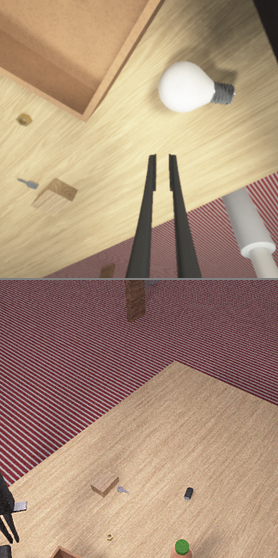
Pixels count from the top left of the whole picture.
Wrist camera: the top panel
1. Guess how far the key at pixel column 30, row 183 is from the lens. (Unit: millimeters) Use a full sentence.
Seen from the camera, the key at pixel column 30, row 183 lies at a depth of 367 mm.
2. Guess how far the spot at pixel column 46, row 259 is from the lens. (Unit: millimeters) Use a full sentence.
Seen from the camera, the spot at pixel column 46, row 259 lies at a depth of 569 mm.
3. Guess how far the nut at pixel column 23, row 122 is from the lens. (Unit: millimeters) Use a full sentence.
Seen from the camera, the nut at pixel column 23, row 122 lies at a depth of 285 mm.
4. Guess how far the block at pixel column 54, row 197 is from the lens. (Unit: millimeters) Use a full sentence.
Seen from the camera, the block at pixel column 54, row 197 lies at a depth of 345 mm.
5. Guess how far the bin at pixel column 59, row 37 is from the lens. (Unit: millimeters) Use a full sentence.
Seen from the camera, the bin at pixel column 59, row 37 lies at a depth of 212 mm.
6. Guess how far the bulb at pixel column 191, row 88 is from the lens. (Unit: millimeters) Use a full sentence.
Seen from the camera, the bulb at pixel column 191, row 88 lies at a depth of 171 mm.
